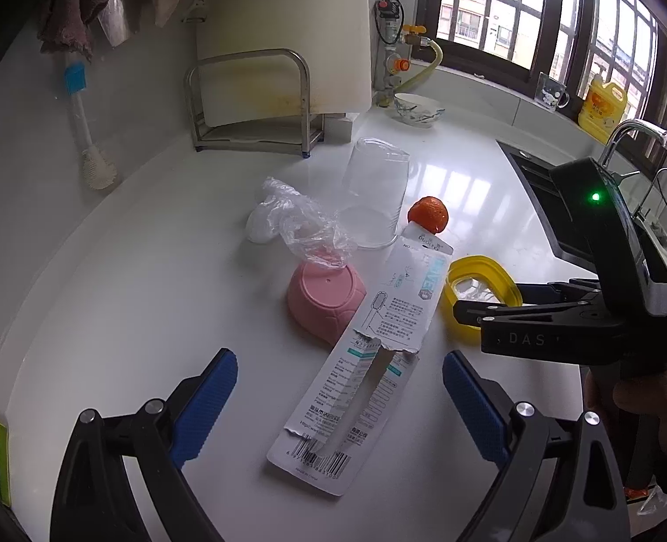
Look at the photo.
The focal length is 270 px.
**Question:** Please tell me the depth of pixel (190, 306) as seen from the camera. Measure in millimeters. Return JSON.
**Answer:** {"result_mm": 204}

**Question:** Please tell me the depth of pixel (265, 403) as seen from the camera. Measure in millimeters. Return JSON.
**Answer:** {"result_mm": 159}

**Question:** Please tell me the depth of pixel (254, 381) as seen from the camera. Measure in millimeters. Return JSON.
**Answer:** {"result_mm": 169}

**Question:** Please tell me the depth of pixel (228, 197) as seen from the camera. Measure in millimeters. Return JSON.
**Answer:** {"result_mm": 305}

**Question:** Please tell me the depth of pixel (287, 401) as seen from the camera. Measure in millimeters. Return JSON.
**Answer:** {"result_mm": 161}

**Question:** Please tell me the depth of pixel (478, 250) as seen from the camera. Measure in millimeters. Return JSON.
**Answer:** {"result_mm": 262}

